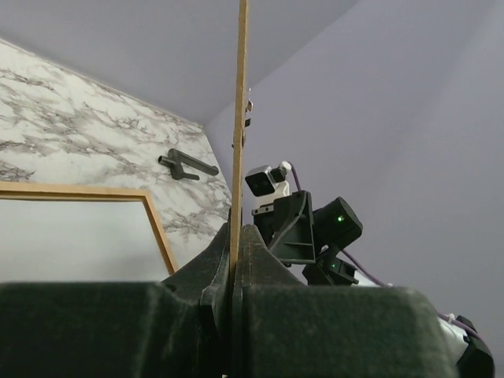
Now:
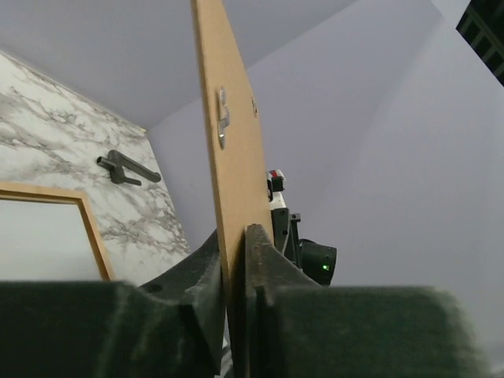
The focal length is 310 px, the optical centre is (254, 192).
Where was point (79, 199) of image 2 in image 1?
[144, 196]
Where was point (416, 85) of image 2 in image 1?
[492, 44]
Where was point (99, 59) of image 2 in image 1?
[154, 65]
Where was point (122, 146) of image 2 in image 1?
[181, 143]
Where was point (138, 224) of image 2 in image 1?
[199, 216]
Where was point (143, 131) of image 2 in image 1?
[201, 127]
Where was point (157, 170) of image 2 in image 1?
[215, 163]
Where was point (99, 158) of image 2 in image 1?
[160, 157]
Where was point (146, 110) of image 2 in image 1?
[201, 107]
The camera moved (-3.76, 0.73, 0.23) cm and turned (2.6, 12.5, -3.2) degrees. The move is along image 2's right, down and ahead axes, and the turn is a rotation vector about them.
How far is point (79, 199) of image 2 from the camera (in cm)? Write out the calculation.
In image 1: (144, 196)
Lens distortion: small
With the camera's turn undone = (144, 196) rotated by (-2.6, -12.5, 3.2) degrees = (59, 202)
Parallax in x = 59 - 79 = -20 px
Pixels from centre = 59 - 254 = -195 px
Depth = (focal length * move right - pixels from centre * move ahead) / parallax = (310 * (-3.76) - (-195) * 0.23) / (-20) = (-1165.6 - (-44.85)) / (-20) = -1120.75 / (-20) = 56.0 cm
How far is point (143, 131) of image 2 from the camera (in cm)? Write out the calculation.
In image 1: (201, 127)
Lens distortion: small
With the camera's turn undone = (201, 127) rotated by (-2.6, -12.5, 3.2) degrees = (132, 133)
Parallax in x = 132 - 143 = -11 px
Pixels from centre = 132 - 254 = -122 px
Depth = (focal length * move right - pixels from centre * move ahead) / parallax = (310 * (-3.76) - (-122) * 0.23) / (-11) = (-1165.6 - (-28.06)) / (-11) = -1137.54 / (-11) = 103.4 cm
